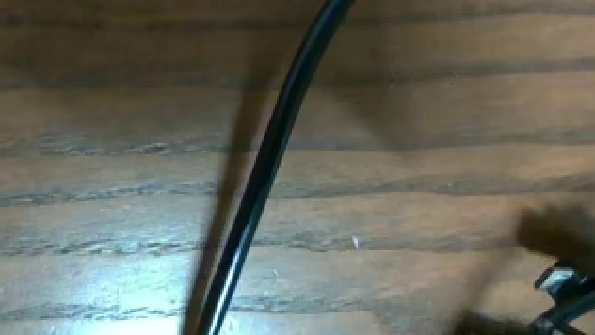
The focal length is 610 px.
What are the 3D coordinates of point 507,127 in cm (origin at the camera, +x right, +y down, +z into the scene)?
(4.6, -0.9, 14.1)

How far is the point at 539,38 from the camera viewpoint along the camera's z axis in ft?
0.451

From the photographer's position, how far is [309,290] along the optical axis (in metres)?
0.137

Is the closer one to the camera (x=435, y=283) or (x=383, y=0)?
(x=383, y=0)

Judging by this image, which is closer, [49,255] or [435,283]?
[49,255]

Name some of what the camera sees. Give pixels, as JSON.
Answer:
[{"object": "black strand", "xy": [240, 234]}]

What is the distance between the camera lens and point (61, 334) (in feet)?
0.399

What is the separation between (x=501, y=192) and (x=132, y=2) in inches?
3.61

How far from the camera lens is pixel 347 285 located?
0.139 meters

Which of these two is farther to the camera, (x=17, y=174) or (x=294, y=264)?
(x=294, y=264)

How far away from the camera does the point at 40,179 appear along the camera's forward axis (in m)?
0.112

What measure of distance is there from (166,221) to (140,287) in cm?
1.5

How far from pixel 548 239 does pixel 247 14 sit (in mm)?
90

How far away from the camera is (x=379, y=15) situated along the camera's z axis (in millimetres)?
125

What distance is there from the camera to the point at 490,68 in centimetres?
13.6

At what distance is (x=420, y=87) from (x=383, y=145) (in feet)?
0.048

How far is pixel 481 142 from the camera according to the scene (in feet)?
0.459

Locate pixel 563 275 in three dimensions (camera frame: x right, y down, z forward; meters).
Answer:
(0.063, 0.026, 0.154)
